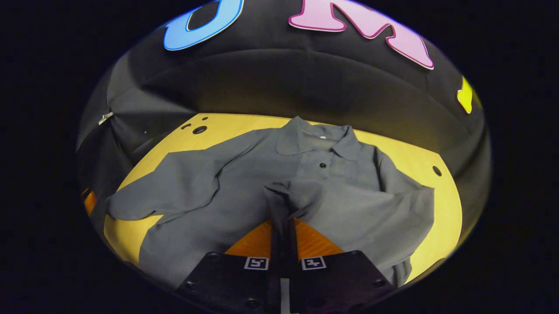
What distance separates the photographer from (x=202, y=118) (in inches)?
17.68

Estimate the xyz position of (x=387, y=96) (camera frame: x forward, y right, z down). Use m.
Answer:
(0.249, 0.282, -0.193)

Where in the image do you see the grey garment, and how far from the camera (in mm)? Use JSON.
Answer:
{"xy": [244, 174], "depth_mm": 260}

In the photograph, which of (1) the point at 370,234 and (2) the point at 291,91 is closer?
(1) the point at 370,234

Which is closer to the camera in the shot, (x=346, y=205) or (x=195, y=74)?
(x=346, y=205)

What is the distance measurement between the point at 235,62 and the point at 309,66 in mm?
186

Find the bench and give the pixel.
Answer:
[410, 157]

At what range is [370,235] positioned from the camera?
0.508 ft

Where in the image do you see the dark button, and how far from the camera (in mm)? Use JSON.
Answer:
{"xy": [322, 165], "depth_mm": 285}

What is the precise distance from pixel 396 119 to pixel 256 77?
42.9 centimetres

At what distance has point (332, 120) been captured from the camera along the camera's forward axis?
39.6cm

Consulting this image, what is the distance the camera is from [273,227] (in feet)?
0.390

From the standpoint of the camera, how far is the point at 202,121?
17.02 inches

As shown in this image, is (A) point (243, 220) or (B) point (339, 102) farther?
(B) point (339, 102)

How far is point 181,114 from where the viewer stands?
1.476 ft

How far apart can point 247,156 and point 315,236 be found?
9.28 inches

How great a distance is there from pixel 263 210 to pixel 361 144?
0.312 meters

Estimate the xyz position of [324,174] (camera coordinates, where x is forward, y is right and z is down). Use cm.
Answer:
(26.5, 8.7, 3.2)

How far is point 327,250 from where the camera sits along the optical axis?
77 millimetres

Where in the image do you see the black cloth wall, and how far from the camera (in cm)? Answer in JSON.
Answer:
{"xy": [284, 83], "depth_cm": 30.4}

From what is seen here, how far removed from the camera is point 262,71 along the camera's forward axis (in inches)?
11.08
